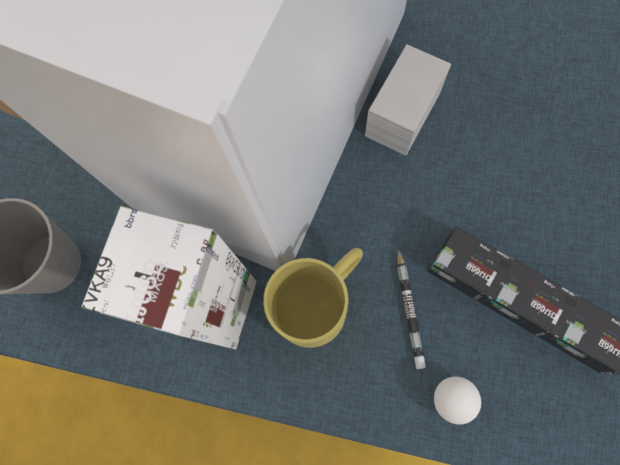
camera distance: the spot at [185, 204] less than the box seen at [171, 279]? no
camera distance: the spot at [165, 404] less than the cup seen at [31, 251]? no
camera distance: the spot at [465, 239] less than the spot at [295, 203]? no
Tell me how far into the scene the pencil seen at [410, 313] sits, measured from the camera. (Unit: cm) Number only. 52
